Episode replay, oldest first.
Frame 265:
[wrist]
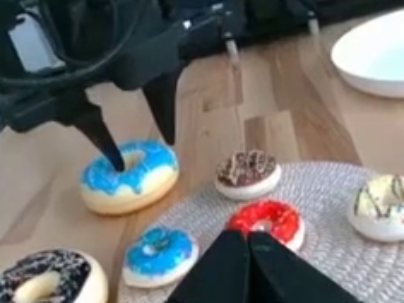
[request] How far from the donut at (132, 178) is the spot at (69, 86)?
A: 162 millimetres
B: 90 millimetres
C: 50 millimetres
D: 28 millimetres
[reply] B
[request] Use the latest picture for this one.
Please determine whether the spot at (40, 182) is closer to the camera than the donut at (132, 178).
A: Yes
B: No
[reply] B
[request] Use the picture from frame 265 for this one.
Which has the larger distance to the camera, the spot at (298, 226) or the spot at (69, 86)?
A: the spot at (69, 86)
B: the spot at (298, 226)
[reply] A
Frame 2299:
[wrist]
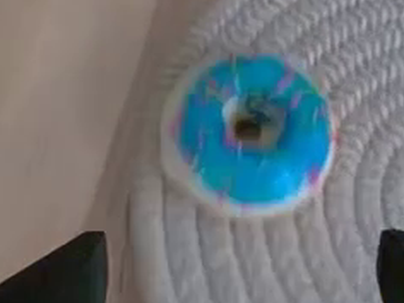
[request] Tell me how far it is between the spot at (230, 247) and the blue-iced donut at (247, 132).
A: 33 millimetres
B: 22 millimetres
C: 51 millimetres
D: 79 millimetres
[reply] A
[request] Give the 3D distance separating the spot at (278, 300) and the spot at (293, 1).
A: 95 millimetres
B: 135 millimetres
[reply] A
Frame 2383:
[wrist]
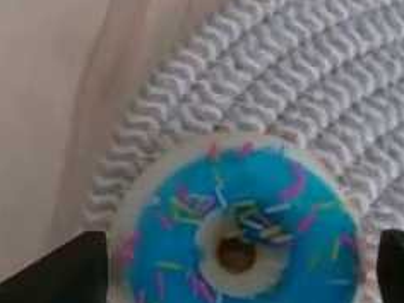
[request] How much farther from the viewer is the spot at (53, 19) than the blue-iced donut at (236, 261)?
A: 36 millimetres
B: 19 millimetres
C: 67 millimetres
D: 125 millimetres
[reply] A
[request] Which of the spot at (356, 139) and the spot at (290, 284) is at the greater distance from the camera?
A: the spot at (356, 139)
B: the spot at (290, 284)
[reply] A
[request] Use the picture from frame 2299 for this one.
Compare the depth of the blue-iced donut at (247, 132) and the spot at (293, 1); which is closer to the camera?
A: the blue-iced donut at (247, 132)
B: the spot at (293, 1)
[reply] A
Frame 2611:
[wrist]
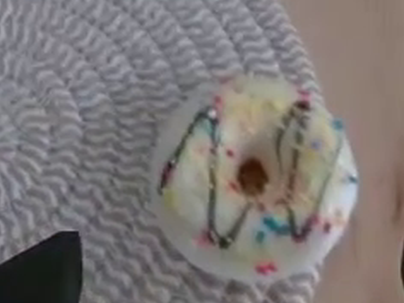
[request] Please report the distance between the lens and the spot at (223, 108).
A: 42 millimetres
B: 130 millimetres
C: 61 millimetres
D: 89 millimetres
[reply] B
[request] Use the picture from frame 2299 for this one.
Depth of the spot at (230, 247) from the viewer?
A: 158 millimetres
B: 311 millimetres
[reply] A
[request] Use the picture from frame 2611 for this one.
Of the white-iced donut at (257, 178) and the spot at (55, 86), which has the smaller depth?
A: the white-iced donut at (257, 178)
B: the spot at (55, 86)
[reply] A
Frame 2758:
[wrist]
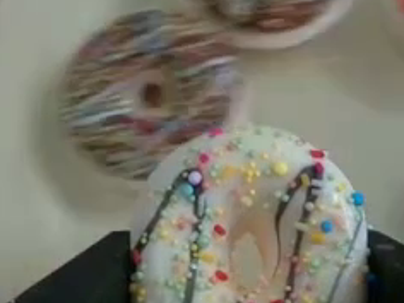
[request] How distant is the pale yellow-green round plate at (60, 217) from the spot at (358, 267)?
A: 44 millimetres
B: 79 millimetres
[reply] B
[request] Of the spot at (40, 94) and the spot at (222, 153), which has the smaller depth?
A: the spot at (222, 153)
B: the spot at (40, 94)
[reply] A
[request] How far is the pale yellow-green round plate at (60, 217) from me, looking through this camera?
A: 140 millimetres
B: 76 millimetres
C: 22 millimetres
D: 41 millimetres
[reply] A
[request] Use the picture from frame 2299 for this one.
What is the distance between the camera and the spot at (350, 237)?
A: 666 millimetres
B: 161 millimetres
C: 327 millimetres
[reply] B
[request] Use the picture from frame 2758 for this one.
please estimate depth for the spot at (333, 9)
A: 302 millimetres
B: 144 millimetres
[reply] B
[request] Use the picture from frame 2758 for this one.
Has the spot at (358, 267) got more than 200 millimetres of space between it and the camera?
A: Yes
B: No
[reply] B
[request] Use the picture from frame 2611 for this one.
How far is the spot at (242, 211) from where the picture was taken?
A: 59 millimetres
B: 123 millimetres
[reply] B
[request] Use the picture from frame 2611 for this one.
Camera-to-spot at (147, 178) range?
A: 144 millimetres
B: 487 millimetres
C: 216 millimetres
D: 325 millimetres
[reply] A
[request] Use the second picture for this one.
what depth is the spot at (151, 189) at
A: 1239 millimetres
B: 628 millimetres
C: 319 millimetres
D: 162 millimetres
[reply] D
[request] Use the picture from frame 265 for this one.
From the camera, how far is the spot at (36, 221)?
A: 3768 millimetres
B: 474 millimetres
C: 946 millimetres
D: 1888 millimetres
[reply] B
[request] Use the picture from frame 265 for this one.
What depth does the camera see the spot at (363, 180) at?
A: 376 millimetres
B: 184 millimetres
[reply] A
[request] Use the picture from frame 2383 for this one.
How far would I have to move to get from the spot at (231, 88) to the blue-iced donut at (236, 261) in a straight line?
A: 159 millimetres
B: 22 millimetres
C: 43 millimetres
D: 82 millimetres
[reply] C
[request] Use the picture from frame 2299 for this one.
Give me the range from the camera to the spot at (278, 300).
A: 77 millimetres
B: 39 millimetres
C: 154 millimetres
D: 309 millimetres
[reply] C
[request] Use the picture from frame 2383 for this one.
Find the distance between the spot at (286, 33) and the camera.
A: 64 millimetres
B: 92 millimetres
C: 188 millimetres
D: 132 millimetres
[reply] D
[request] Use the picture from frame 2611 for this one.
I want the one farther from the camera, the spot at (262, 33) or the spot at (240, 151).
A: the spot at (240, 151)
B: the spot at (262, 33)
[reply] B
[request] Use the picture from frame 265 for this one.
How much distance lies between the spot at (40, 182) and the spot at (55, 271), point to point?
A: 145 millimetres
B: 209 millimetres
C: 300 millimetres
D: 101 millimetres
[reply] B
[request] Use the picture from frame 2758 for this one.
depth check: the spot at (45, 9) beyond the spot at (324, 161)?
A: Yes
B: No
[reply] A
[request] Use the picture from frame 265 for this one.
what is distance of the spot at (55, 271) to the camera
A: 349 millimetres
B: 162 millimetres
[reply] A
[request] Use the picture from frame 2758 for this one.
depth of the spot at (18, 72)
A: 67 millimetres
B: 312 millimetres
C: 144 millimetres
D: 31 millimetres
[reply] C
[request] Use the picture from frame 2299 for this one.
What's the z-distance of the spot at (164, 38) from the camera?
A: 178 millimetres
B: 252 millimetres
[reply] A
